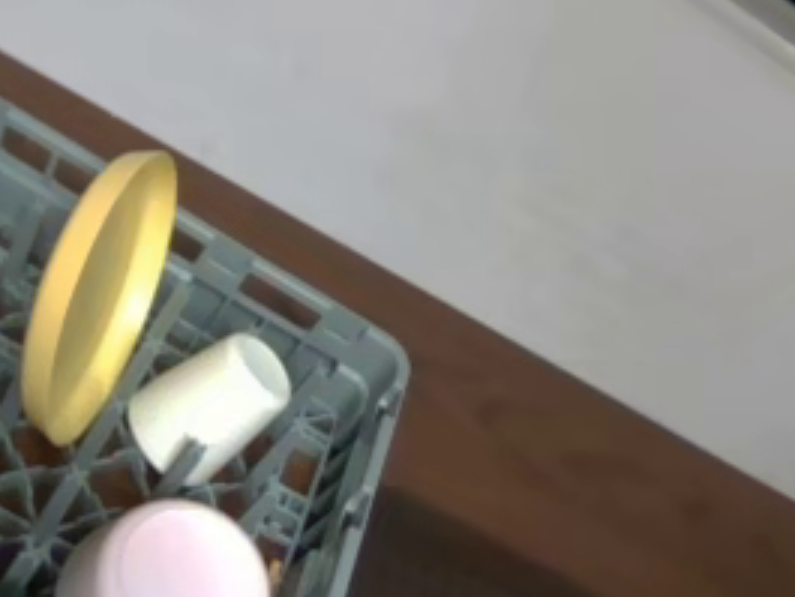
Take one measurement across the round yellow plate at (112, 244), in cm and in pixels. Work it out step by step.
Real span ~ 17.2 cm
Edge pixels: (48, 438), (144, 151)
Span in pixels = sqrt((144 - 48)**2 + (438 - 151)**2) = 303 px
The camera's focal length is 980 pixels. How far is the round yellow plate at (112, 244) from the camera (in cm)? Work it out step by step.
Distance = focal length * real span / span in pixels = 980 * 17.2 / 303 = 55.6 cm
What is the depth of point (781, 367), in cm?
90.8
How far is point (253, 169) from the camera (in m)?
0.86
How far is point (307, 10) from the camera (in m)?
0.75
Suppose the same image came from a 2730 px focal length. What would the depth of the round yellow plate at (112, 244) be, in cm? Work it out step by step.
Distance = focal length * real span / span in pixels = 2730 * 17.2 / 303 = 155.0 cm
